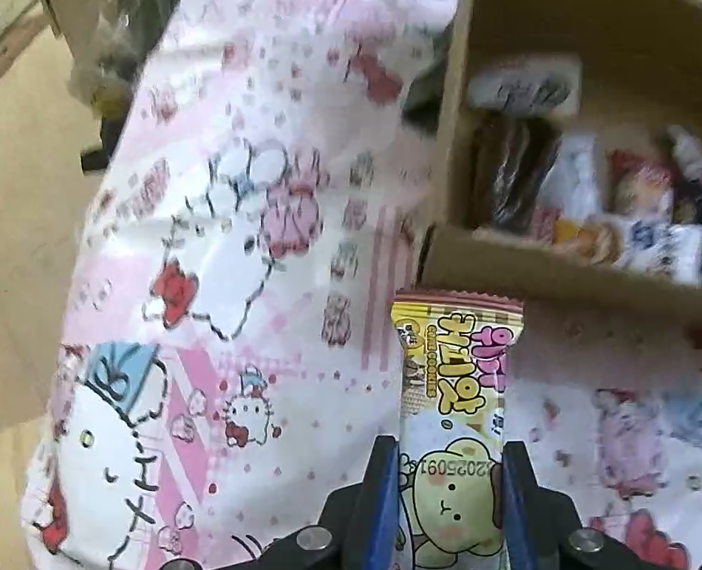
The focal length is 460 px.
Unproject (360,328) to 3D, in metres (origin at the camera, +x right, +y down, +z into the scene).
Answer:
(0.005, 0.022, 0.229)

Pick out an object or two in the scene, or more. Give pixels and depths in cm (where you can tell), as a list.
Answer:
- tablecloth (237, 323): 23.0 cm
- cardboard box (607, 294)

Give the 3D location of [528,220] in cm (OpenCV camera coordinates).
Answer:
(9.5, -3.7, 23.3)

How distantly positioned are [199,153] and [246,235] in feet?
0.279

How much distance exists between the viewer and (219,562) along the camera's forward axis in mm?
176

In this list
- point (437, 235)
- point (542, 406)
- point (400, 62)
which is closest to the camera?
point (437, 235)

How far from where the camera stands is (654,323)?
228 millimetres

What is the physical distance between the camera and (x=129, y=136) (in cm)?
34.2

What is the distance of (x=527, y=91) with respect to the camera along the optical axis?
24.9cm

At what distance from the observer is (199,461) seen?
0.657 ft

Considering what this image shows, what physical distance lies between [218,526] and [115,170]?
0.280m

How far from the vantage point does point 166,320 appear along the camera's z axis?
235 mm

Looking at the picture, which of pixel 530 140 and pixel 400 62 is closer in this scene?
pixel 530 140

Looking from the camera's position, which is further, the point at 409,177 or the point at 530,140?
the point at 409,177

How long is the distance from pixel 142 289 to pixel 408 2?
14.41 inches

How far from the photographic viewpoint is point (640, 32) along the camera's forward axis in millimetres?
212

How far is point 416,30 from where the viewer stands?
1.178 feet

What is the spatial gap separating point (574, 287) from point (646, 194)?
4.10 inches
